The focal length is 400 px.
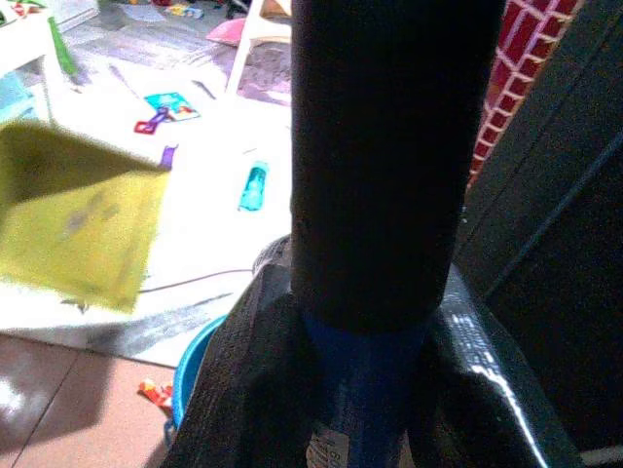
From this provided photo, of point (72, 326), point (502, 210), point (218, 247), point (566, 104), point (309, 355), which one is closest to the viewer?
point (309, 355)

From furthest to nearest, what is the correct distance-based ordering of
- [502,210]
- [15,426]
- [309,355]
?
[15,426]
[502,210]
[309,355]

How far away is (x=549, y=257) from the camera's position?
54.9 centimetres

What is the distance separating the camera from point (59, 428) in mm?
760

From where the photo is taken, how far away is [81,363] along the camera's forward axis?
0.844 metres

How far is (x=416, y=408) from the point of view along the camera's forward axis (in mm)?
65

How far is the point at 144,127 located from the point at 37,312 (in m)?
0.830

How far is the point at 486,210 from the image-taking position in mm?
525

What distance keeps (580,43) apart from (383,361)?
0.447 metres

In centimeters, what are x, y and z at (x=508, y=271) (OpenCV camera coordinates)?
(29.1, 6.4, 58.4)

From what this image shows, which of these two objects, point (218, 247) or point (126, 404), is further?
point (218, 247)

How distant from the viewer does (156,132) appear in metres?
1.487

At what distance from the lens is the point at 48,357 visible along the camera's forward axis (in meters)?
0.843

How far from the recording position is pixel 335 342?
0.061 m

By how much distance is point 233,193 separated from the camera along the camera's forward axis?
52.04 inches

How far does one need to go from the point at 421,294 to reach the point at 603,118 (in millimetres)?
477

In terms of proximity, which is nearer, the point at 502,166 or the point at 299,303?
the point at 299,303

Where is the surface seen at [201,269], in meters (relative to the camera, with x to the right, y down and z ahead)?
(-0.303, 0.113, 1.073)

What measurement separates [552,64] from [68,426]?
0.977 m

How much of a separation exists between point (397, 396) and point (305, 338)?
19 mm

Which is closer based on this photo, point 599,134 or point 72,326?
point 599,134

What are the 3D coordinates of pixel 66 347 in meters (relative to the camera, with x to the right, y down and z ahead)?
(-0.544, 0.263, 0.862)
